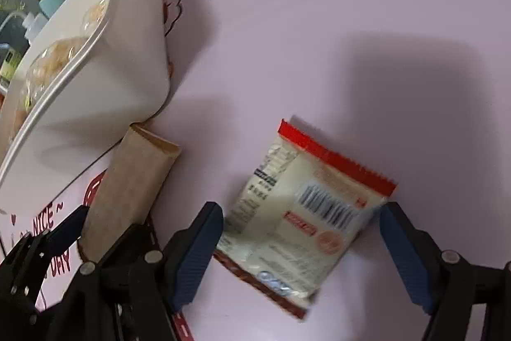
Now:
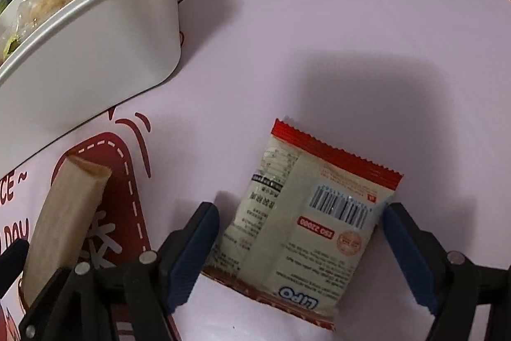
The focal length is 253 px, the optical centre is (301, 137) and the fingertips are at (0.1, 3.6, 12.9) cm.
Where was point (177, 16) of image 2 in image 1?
[164, 49]
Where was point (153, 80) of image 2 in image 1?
[150, 111]
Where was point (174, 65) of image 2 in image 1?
[165, 95]
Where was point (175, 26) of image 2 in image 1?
[163, 60]
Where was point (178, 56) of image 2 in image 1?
[167, 87]
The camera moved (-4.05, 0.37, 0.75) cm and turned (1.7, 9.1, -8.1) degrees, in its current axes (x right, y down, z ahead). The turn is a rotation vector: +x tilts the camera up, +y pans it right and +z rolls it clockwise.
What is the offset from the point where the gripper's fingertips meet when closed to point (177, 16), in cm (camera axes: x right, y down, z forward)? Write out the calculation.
In image 1: (164, 49)
Lens distortion: noticeable, but triangulation still works here
Without the rotation = (164, 49) rotated by (-1.7, -9.1, 8.1) degrees = (124, 26)
Parallax in x = 124 - 177 = -53 px
Pixels from centre = 124 - 301 = -177 px
Depth = (focal length * move right - pixels from centre * move ahead) / parallax = (253 * (-4.05) - (-177) * 0.75) / (-53) = (-1024.65 - (-132.75)) / (-53) = -891.9 / (-53) = 16.8 cm
Right of the camera: about -10.0 cm
Down from the camera: about -9.7 cm
From the fingertips = (right, down, depth) - fingertips = (-10.0, -9.7, 16.8) - (0.1, 3.6, 12.9) = (-10.1, -13.3, 3.9) cm
Between the fingers? no
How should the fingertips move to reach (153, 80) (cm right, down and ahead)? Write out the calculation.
In image 1: (150, 111)
Lens distortion: too large to triangulate
Depth by eye: about 14.0 cm
Right of the camera: about -9.5 cm
Down from the camera: about -3.7 cm
From the fingertips = (right, down, depth) - fingertips = (-9.5, -3.7, 14.0) - (0.1, 3.6, 12.9) = (-9.6, -7.3, 1.1) cm
Between the fingers? no
